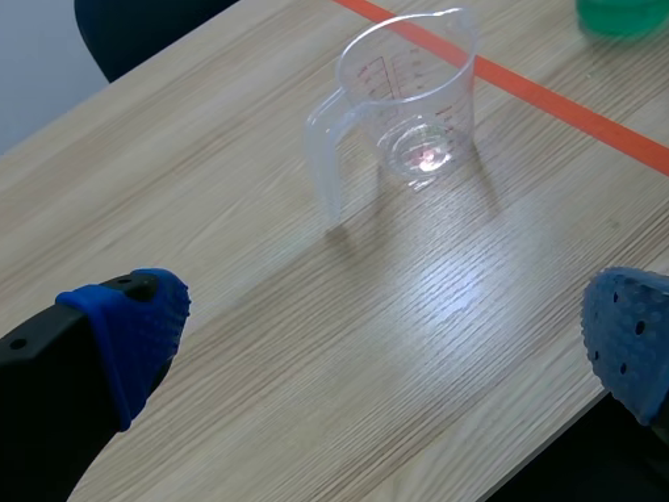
1. From the camera, how far is pixel <364, 117>? Report lengths in millimetres.
334 mm.
2. What distance is pixel <369, 22> from the camera at? Report lengths in millimetres.
530 mm.
3. Distance of pixel <505, 151> from the lens? Report lengths in millimetres.
377 mm.
